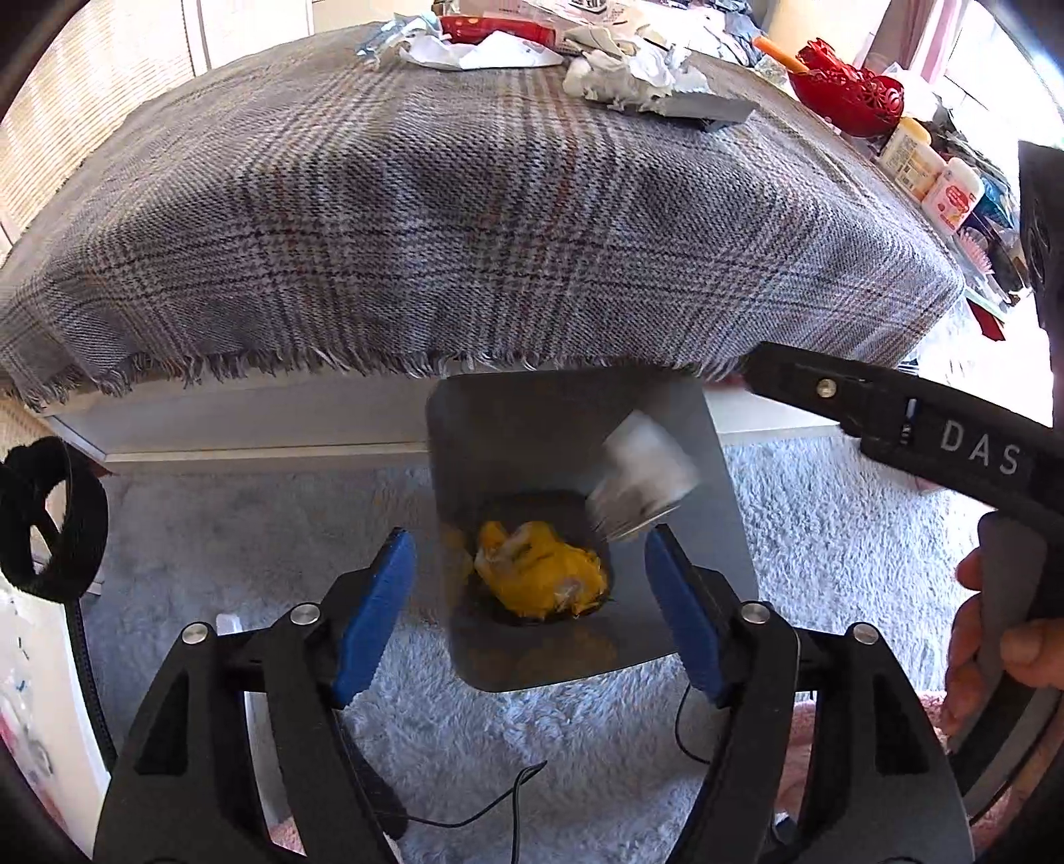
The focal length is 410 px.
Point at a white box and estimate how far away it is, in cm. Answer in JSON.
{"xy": [639, 482], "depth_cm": 24.7}
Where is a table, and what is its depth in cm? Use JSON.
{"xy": [466, 200], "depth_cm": 15.1}
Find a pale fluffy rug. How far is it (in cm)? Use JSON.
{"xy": [832, 532], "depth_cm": 49.6}
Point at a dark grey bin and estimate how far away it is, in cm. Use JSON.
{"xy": [572, 413], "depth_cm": 26.1}
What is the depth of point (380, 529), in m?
0.43
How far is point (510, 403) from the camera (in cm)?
25.9
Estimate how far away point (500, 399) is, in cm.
26.0
